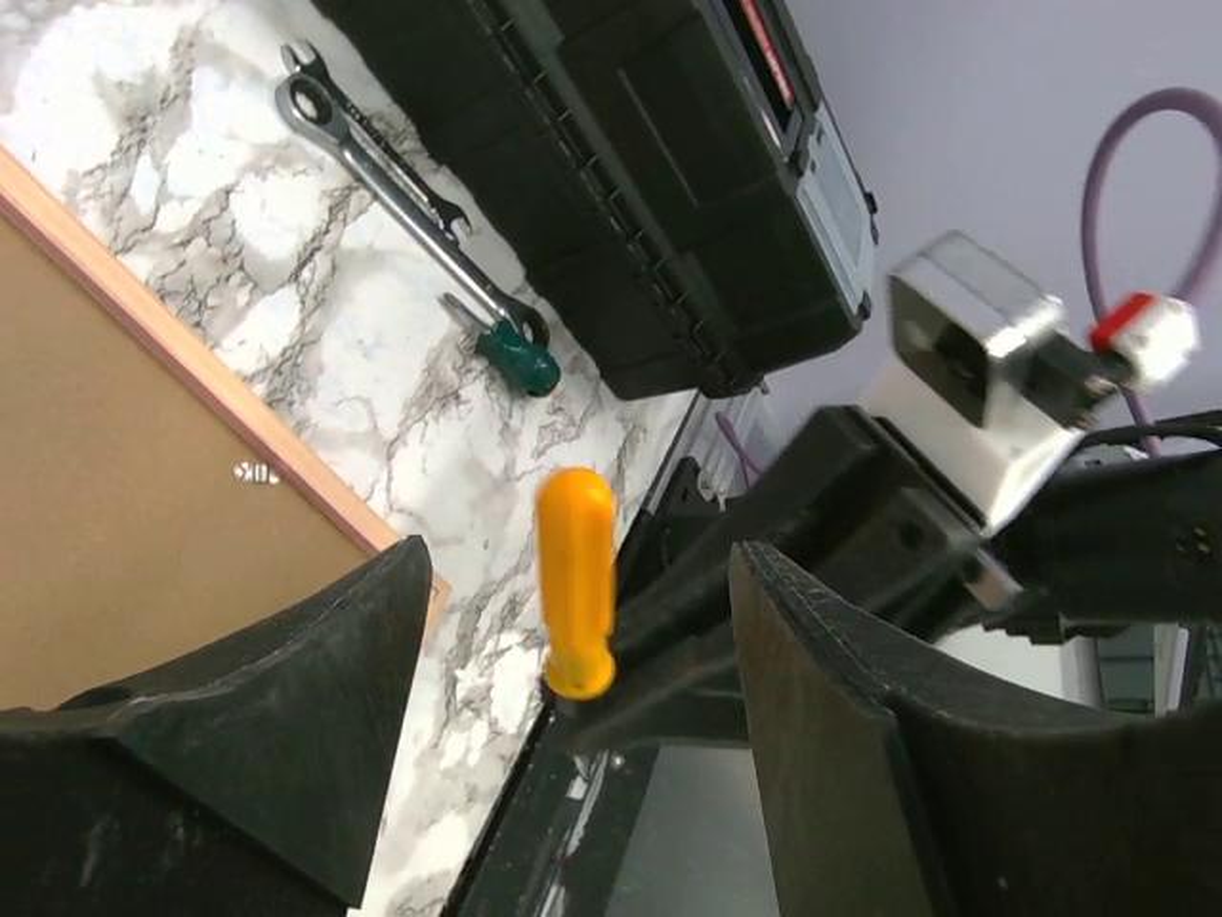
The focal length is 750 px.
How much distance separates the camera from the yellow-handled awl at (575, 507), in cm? ~16.7 cm
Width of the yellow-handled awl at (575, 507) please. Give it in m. ~0.018 m
